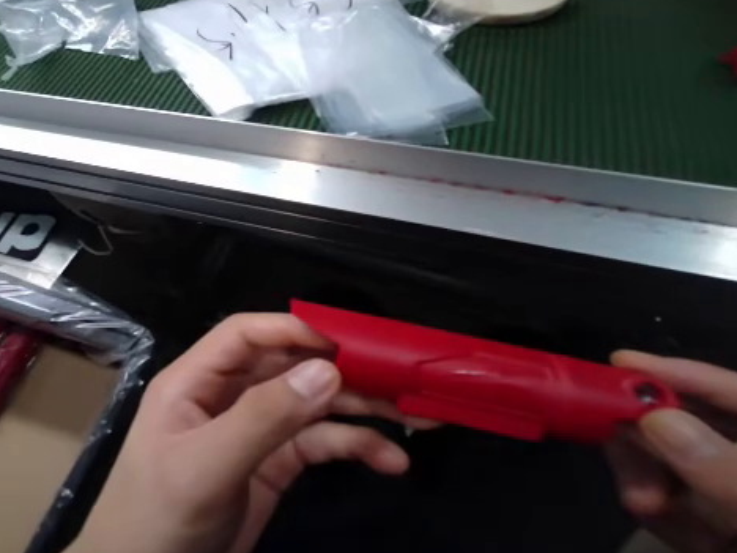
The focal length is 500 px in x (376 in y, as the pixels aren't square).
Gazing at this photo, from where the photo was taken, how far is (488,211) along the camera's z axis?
30.5cm

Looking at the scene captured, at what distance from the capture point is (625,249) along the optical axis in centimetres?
30.6

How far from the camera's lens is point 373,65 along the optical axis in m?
0.337

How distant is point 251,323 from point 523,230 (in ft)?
0.562

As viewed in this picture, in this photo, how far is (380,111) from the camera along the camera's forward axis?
0.327 metres

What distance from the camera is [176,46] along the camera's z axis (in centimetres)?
32.9

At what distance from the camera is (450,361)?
0.660 ft

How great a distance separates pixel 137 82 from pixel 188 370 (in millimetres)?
292

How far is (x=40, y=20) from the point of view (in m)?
0.266

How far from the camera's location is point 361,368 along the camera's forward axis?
0.194 m

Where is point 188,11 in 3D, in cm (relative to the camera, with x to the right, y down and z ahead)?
(-13.8, -28.7, 34.4)

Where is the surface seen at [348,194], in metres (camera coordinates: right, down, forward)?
(-0.010, -0.063, 0.303)

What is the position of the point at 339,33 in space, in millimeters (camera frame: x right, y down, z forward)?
(-13, -236, 341)

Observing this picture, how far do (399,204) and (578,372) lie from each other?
137mm

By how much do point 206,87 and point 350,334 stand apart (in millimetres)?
256

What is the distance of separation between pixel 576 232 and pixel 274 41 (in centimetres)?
25.9

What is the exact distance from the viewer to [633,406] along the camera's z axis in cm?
21.5
